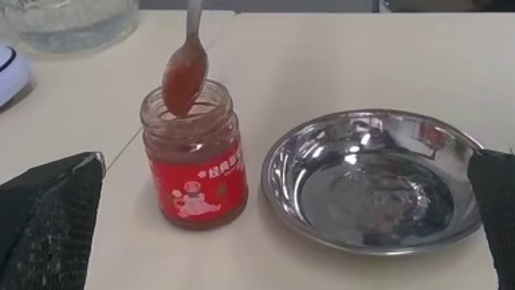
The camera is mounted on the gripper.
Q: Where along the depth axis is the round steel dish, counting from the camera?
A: 34.0cm.
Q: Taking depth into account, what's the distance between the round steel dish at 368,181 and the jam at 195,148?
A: 12.0cm.
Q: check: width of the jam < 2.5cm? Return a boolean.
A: False
